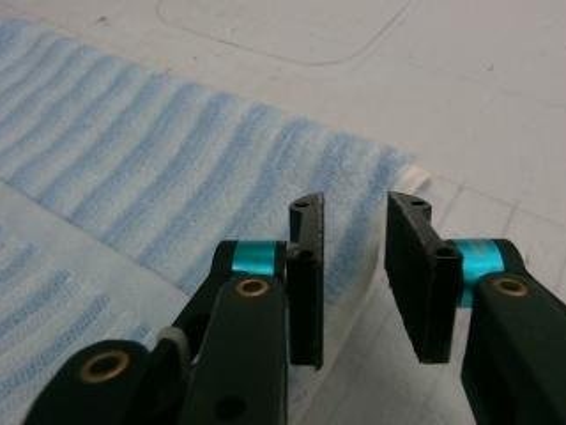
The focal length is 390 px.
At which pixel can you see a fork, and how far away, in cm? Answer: can't see any fork
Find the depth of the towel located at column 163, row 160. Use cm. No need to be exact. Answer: 16 centimetres
